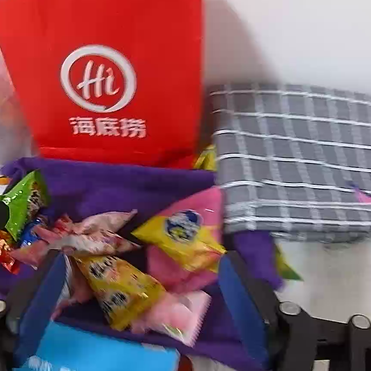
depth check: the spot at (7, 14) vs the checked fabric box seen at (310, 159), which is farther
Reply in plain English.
For the spot at (7, 14) versus the checked fabric box seen at (310, 159), the deeper object is the checked fabric box seen at (310, 159).

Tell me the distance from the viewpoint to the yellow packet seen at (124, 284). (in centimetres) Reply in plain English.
The yellow packet seen at (124, 284) appears at a camera distance of 22.8 cm.

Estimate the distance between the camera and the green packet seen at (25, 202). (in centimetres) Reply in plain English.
The green packet seen at (25, 202) lies at roughly 26.4 cm from the camera.

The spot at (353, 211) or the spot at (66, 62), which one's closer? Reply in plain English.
Of the spot at (66, 62) and the spot at (353, 211), the one in front from the camera's view is the spot at (66, 62).

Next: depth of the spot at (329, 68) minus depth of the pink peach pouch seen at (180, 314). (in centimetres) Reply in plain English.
Along the viewing axis, the spot at (329, 68) lies beyond the pink peach pouch seen at (180, 314) by 14.7 cm.

